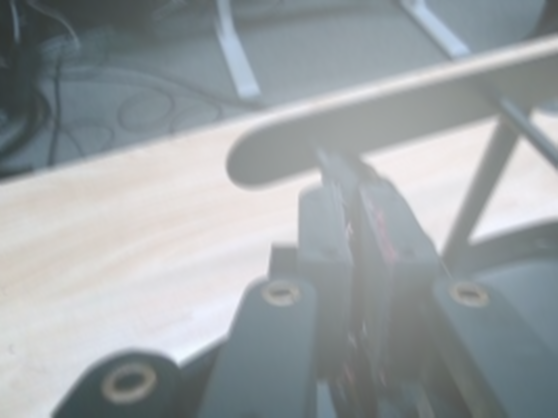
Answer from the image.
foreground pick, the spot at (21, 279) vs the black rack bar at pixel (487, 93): the black rack bar at pixel (487, 93)
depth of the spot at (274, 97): 1374 millimeters
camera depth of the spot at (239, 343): 62 millimeters
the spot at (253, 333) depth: 63 millimeters
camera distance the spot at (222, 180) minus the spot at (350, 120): 248 millimeters
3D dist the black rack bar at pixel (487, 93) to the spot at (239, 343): 124 millimeters
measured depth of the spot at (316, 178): 369 millimeters
